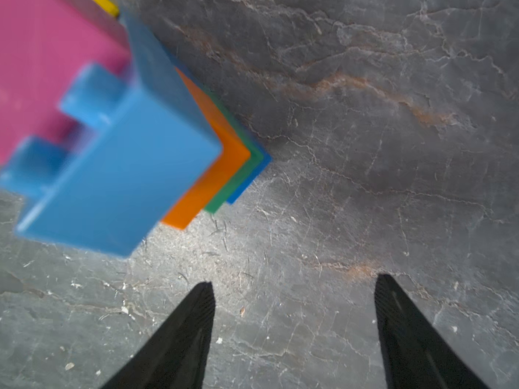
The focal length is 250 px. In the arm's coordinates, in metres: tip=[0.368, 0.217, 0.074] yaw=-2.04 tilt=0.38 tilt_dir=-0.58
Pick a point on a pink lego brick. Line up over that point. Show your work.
Pink lego brick: at (25, 29)
Where the gripper would land: (285, 238)
Gap right in the image ≈ -0.058 m
Gap up in the image ≈ 0.079 m
Image right, in the arm's axes = (cos(yaw), sin(yaw)) = (cos(-2.04), sin(-2.04)) = (-0.452, -0.892)
Image up, in the arm's axes = (-sin(yaw), cos(yaw)) = (0.892, -0.452)
Move = gap right * image right + gap up * image up = -0.058 * (-0.452, -0.892) + 0.079 * (0.892, -0.452) = (0.097, 0.016) m
New position = tip + move = (0.368, 0.217) + (0.097, 0.016) = (0.465, 0.233) m
Length of the move = sqrt(0.097^2 + 0.016^2) = 0.098 m
Lined up to begin with (within 0.02 m)? 0.098 >= 0.02, so no
